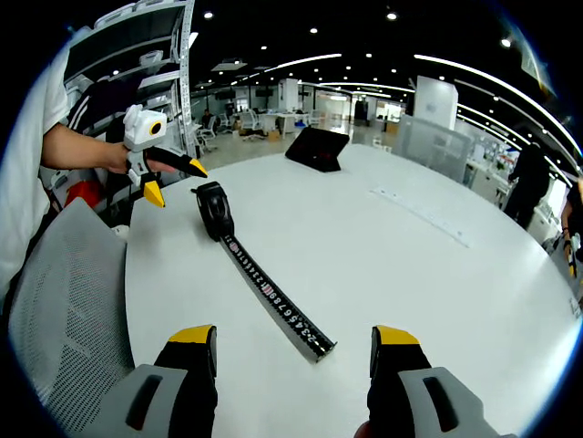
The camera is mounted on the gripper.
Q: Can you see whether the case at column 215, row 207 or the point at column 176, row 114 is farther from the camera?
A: The point at column 176, row 114
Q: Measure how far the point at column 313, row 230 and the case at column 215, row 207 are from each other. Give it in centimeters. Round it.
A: ~17 centimeters
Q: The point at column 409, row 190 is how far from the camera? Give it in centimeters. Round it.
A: ~48 centimeters
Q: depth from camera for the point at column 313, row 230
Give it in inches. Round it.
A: ~13 inches
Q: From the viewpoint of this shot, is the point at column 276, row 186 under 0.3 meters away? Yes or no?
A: No
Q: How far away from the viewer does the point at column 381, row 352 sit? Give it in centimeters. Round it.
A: ~7 centimeters
